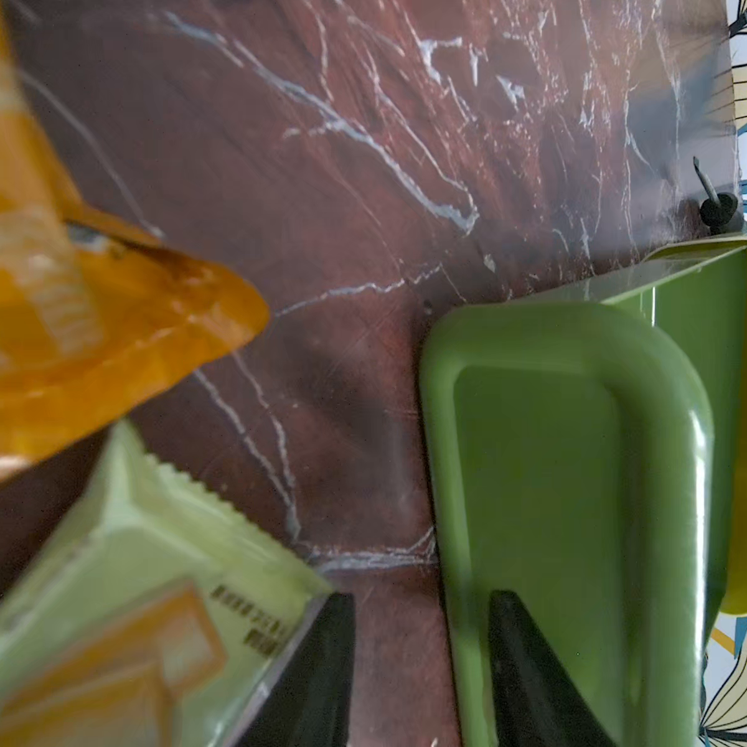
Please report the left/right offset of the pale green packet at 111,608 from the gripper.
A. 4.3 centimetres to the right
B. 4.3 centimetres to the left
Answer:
B.
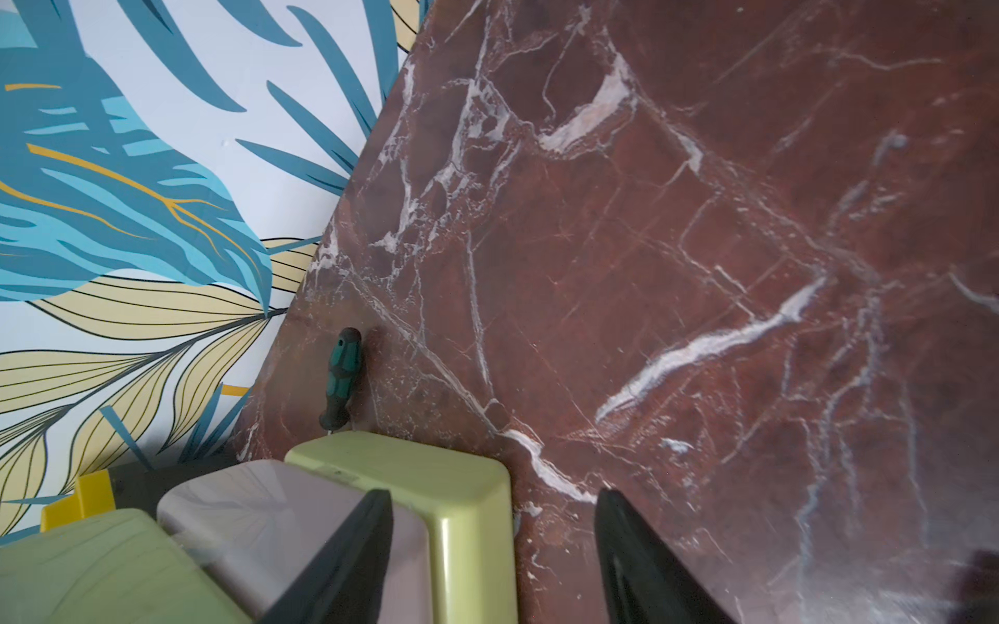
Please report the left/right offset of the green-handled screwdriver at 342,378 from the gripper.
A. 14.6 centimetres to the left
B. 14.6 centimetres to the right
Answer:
A.
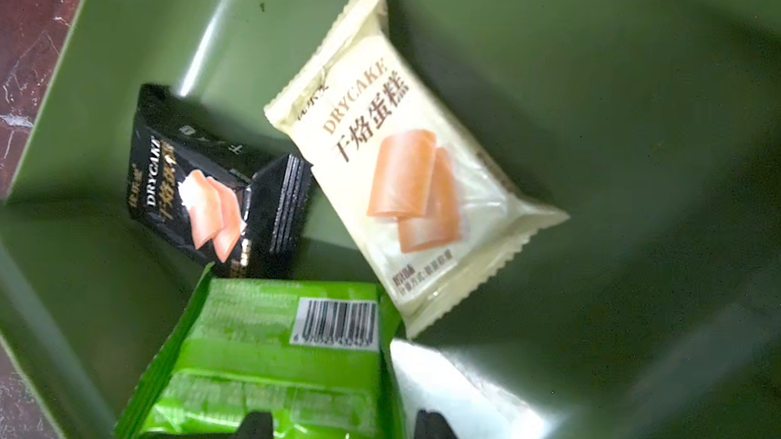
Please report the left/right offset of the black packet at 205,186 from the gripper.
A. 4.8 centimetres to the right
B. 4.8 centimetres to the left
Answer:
B.
